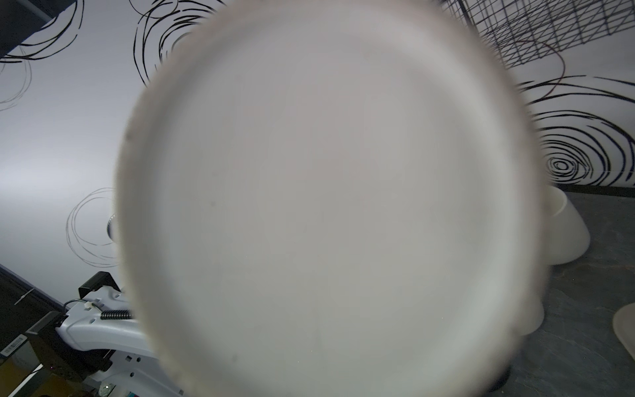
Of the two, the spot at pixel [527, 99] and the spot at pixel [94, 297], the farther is the spot at pixel [527, 99].
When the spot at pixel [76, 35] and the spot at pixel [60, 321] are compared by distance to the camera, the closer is the spot at pixel [60, 321].
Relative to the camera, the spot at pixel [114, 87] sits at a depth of 579 millimeters.
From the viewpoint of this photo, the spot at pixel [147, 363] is 352 millimeters away.
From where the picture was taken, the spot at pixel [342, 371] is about 87 millimeters away.
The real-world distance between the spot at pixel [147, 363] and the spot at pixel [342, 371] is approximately 422 millimeters.
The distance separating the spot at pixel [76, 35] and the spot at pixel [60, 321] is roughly 640 millimeters.
